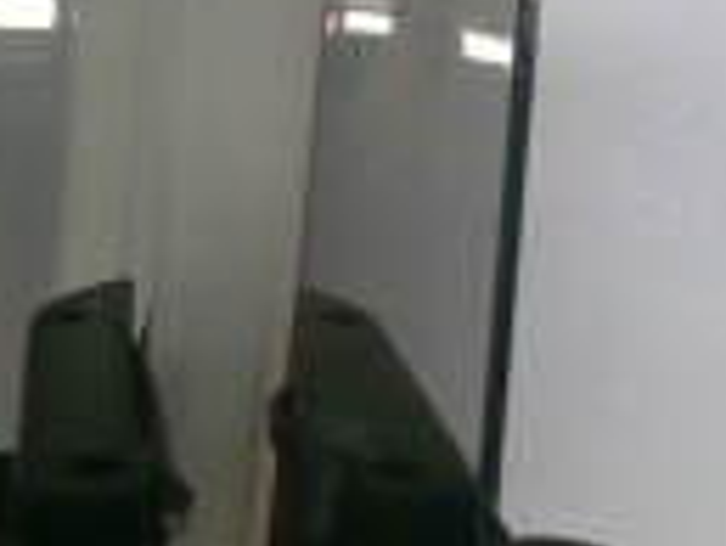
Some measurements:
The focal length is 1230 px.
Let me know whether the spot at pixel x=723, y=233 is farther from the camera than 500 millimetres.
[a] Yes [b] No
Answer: b
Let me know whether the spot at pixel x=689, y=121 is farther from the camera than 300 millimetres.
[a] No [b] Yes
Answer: a
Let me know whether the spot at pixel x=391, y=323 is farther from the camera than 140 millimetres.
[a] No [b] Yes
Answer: b
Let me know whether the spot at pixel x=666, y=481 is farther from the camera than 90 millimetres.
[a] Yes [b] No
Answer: a
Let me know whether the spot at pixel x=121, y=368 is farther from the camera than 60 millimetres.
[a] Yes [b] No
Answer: a
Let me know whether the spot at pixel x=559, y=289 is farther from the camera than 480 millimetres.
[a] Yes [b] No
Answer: b
